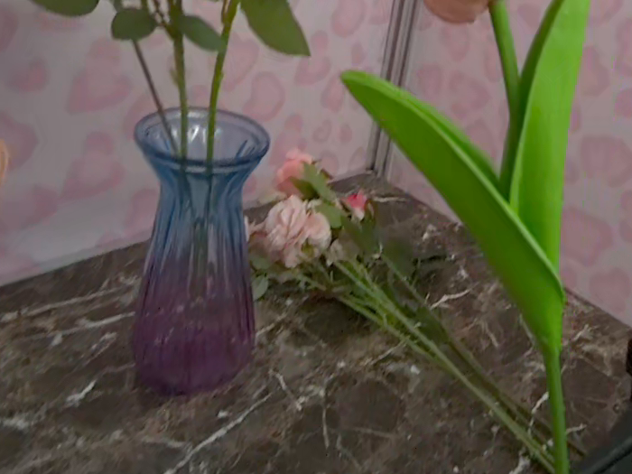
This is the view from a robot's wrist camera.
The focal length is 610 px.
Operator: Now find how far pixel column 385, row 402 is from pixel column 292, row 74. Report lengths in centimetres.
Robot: 46.9 cm
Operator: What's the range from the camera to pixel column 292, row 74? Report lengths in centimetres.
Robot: 87.4 cm
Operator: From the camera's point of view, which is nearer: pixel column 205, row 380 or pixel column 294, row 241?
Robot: Pixel column 205, row 380
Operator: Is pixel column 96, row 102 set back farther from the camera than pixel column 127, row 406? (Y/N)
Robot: Y
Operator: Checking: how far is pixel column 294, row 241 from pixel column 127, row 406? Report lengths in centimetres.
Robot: 21.1 cm
